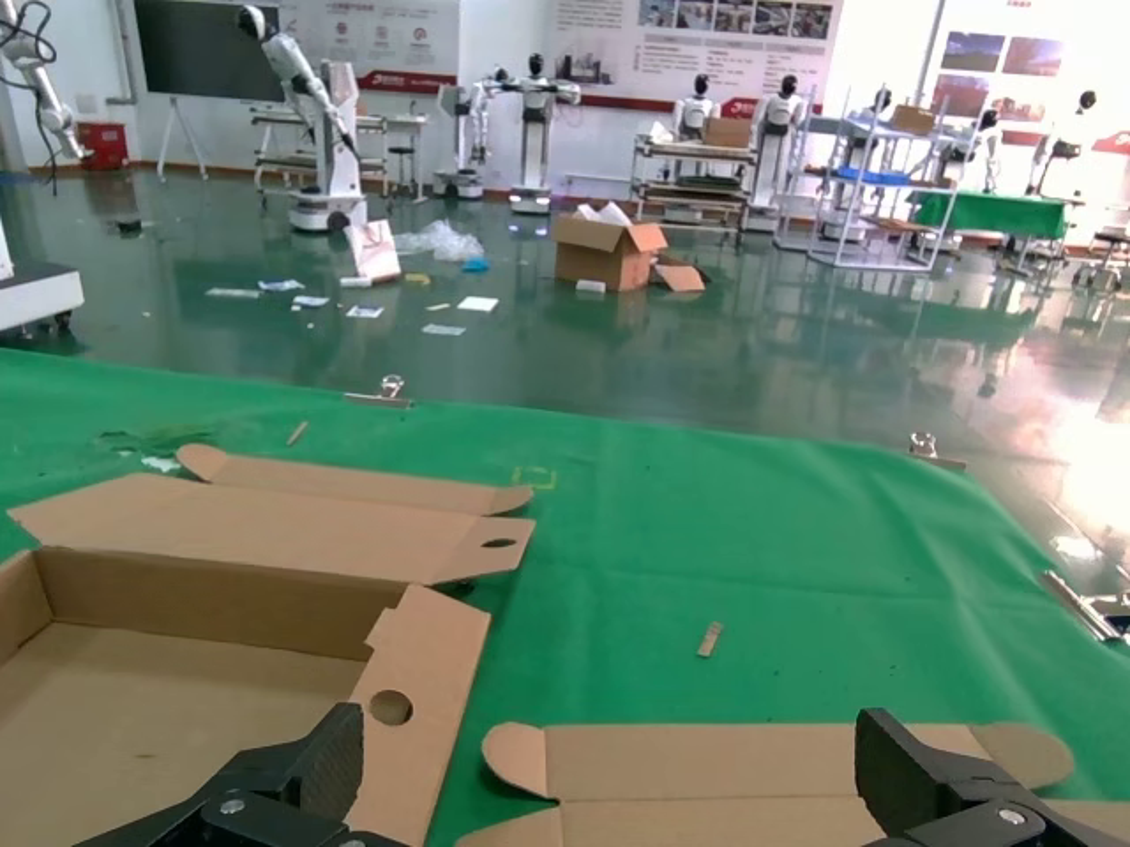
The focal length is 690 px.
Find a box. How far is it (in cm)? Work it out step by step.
Position in the image: (610, 254)
Edges: (557, 249), (650, 259)
Size in the image = √((650 − 557)² + (259 − 249)²) = 94 px
Physical size ≈ 58.5 cm
Depth = focal length × physical size ÷ size in the image = 690 × 58.5 ÷ 94 = 429.4 cm
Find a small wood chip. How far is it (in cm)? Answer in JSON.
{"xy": [715, 627], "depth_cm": 46.7}
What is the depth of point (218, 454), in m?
0.62
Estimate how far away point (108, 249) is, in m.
4.28
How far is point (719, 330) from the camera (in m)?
3.74
